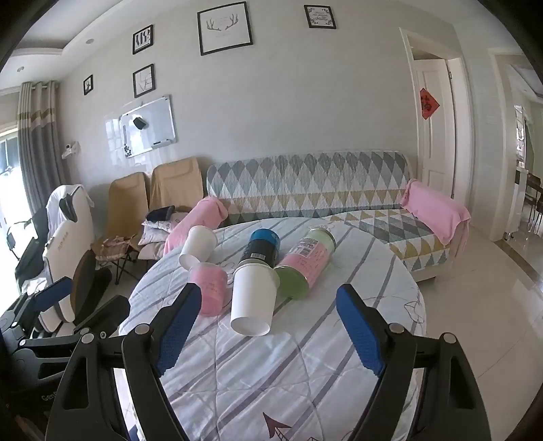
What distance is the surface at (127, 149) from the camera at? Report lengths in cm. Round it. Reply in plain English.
Roughly 150 cm from the viewpoint.

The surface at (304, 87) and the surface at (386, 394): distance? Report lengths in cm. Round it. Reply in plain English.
About 169 cm apart.

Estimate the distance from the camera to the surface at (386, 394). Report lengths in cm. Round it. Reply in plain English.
The surface at (386, 394) sits about 4 cm away.

